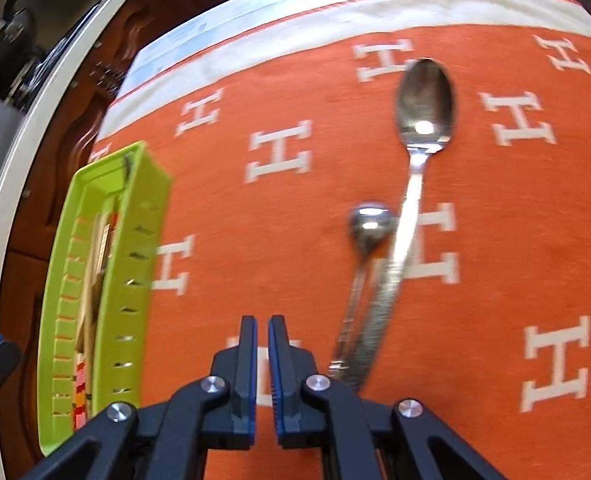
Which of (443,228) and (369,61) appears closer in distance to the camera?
(443,228)

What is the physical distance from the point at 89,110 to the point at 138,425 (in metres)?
0.598

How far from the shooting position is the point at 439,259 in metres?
0.146

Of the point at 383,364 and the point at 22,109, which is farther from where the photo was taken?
the point at 22,109

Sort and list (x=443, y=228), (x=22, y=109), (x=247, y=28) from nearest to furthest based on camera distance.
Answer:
1. (x=443, y=228)
2. (x=247, y=28)
3. (x=22, y=109)

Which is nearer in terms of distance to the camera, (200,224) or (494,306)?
(494,306)

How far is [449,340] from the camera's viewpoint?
0.132 metres

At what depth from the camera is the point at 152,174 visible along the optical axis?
8.39 inches

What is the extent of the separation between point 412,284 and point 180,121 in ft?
0.818

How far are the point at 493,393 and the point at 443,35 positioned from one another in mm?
252

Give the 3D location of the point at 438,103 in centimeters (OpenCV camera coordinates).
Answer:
(8.8, -8.1, 15.3)

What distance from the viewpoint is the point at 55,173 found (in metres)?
0.374

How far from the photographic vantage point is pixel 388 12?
212 millimetres

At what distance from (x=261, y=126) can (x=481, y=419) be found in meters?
0.240

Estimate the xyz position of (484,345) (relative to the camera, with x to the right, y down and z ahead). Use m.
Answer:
(0.097, 0.052, 0.124)

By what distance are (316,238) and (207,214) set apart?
8.6 centimetres

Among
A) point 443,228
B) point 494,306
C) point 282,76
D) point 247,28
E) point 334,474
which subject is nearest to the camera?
point 334,474

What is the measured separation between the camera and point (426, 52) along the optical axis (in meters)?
0.185

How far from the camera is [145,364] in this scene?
19.4 centimetres

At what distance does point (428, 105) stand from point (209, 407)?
0.601ft

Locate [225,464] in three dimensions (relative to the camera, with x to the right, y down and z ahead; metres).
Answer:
(-0.040, 0.143, 0.149)

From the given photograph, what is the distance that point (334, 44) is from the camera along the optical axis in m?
0.220

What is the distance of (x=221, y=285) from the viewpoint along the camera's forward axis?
0.190 m
